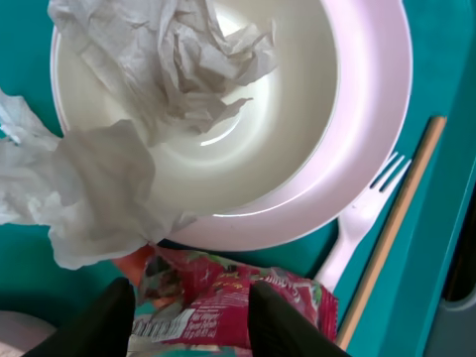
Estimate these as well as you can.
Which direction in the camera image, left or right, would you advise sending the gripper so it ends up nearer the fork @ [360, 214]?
right
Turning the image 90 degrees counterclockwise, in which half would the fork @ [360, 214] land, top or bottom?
top
